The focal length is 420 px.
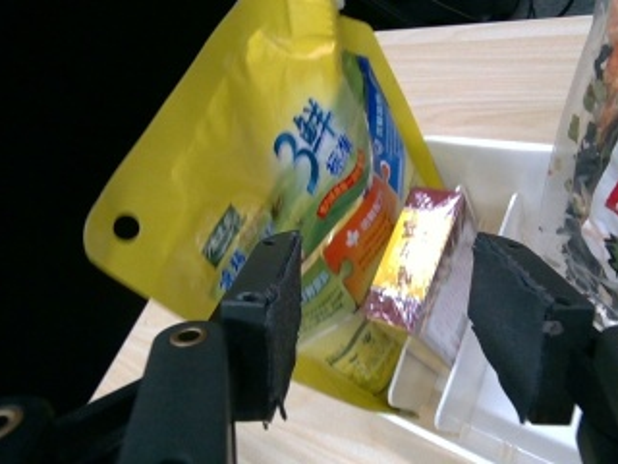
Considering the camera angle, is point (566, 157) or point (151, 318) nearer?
point (566, 157)

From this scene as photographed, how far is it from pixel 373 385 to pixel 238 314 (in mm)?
143

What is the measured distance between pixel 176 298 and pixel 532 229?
0.630 ft

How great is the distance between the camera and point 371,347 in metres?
0.185

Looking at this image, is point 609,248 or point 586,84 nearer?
point 586,84

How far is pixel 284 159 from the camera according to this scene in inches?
5.84

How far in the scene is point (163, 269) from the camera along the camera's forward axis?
0.375 feet

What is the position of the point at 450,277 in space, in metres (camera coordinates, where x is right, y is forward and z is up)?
(0.058, 0.166, -0.018)

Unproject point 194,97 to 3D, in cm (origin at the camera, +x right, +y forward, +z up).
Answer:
(-3.2, 12.2, 3.8)

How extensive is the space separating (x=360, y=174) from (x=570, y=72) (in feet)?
0.810

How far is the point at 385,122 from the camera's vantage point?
0.613ft

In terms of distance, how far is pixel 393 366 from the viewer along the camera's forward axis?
0.664 feet

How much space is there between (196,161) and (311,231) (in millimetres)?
55

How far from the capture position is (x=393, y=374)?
8.01 inches

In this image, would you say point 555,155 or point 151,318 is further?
point 151,318

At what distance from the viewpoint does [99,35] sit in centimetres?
86.4

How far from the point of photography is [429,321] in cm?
15.6

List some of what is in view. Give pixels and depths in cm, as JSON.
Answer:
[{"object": "small box", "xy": [416, 256], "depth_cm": 15.7}, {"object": "pouch", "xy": [275, 145], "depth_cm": 14.5}]
